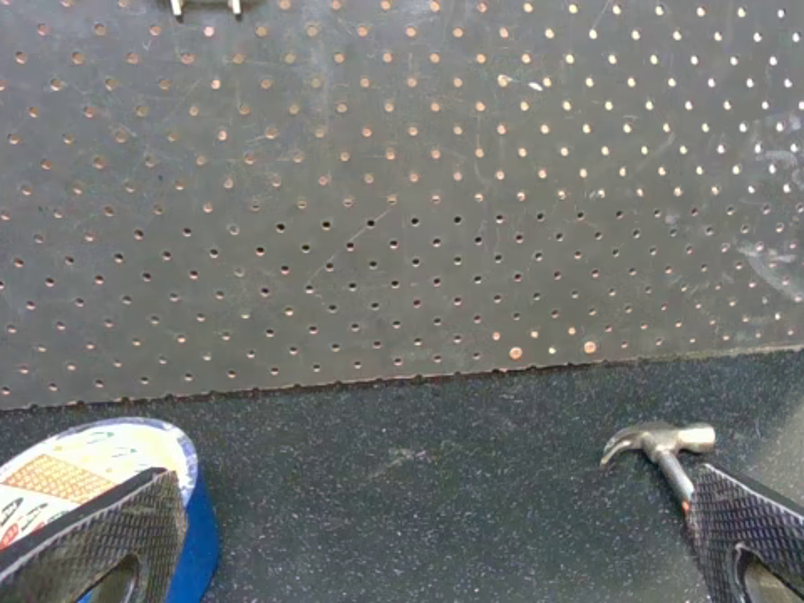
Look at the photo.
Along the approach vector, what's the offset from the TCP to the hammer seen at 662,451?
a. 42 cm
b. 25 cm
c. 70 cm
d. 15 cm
d.
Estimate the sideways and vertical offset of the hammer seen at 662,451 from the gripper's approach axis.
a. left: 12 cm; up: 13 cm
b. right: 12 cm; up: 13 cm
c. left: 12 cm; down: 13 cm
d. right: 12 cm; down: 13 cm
d.
